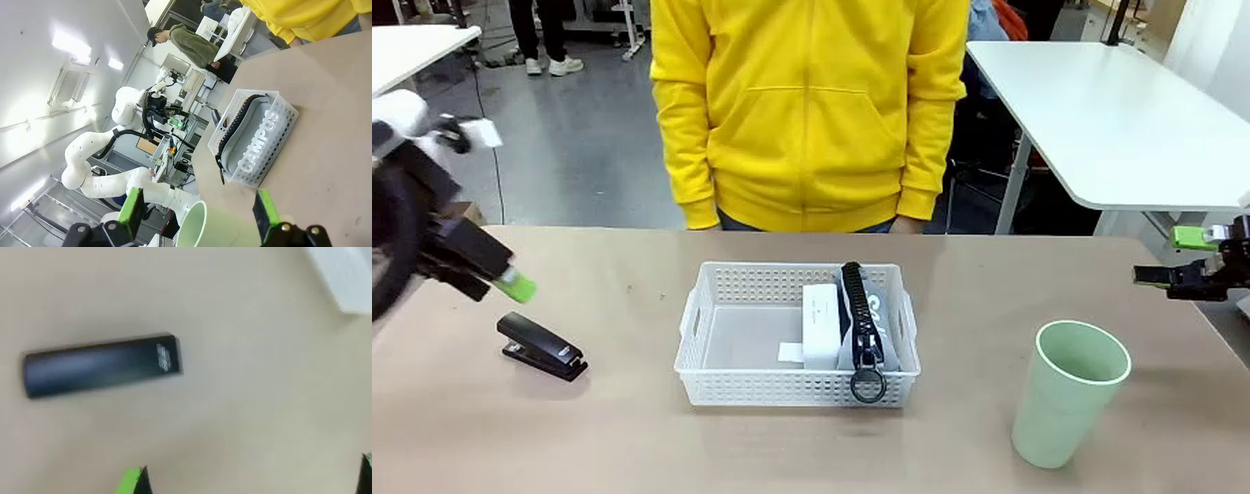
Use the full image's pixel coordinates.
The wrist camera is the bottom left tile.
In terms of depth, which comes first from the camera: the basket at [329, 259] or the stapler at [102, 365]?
The stapler

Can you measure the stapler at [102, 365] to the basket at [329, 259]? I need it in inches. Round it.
Approx. 8 inches

